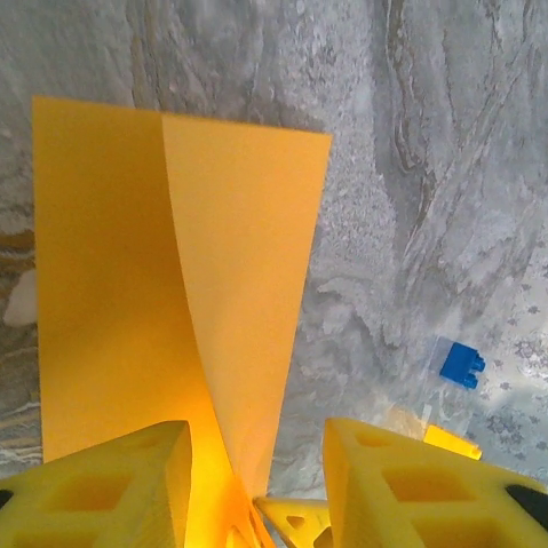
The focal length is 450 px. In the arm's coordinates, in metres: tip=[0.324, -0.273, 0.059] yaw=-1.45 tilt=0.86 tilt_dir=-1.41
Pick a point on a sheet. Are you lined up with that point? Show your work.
Sheet: at (164, 286)
Where the gripper would land if lowered vertically: (133, 364)
Offset right in the picture ≈ 0.011 m
Offset up in the picture ≈ 0.019 m
Picture right, in the arm's axes = (cos(yaw), sin(yaw)) = (cos(-1.45), sin(-1.45)) = (0.121, -0.993)
Picture up, in the arm's axes = (-sin(yaw), cos(yaw)) = (0.993, 0.121)
Move = offset right × picture right + offset up × picture up = 0.011 × (0.121, -0.993) + 0.019 × (0.993, 0.121) = (0.020, -0.009) m
Goal = tip + move = (0.324, -0.273) + (0.020, -0.009) = (0.344, -0.282) m
Length of the move = √(0.020² + (-0.009)²) = 0.022 m
Lined up (within 0.02 m)? 0.022 ≥ 0.02, so no
